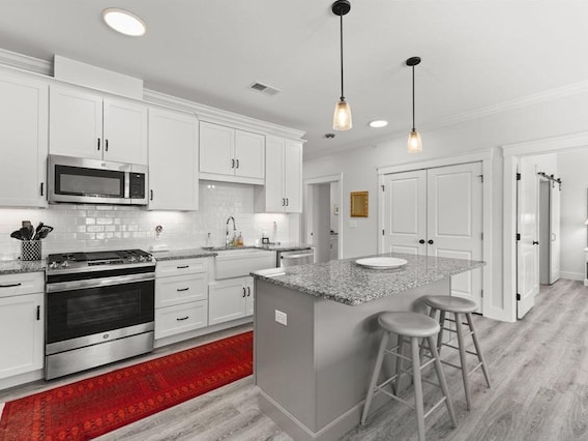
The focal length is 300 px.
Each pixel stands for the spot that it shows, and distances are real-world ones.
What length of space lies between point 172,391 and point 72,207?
2020 mm

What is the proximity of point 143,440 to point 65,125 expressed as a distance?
259 centimetres

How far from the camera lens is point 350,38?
232 cm

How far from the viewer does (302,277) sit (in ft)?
6.04

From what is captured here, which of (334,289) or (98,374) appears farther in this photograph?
(98,374)

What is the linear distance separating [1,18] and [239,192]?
8.82ft

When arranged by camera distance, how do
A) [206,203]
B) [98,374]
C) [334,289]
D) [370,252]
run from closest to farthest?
[334,289] < [98,374] < [206,203] < [370,252]

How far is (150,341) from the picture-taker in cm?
297

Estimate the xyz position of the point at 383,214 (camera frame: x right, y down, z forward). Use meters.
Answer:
(1.48, -0.09, 4.93)

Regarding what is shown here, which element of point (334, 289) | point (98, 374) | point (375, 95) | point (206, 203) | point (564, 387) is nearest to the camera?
point (334, 289)

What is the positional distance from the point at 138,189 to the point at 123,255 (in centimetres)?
66

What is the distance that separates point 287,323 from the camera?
1.86m

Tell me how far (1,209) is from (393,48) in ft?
11.9

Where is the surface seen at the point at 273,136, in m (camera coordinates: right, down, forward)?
(-0.28, -1.19, 4.30)

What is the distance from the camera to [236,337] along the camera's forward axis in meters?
3.34

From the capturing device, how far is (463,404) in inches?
80.8

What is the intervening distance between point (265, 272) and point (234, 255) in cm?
166

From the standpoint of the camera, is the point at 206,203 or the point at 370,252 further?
the point at 370,252

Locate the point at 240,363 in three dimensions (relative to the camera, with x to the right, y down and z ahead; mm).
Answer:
(-473, 1287, 2746)

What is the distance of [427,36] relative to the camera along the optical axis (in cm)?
226

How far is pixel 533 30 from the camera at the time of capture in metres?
2.16

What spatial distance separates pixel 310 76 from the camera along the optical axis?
2935 mm
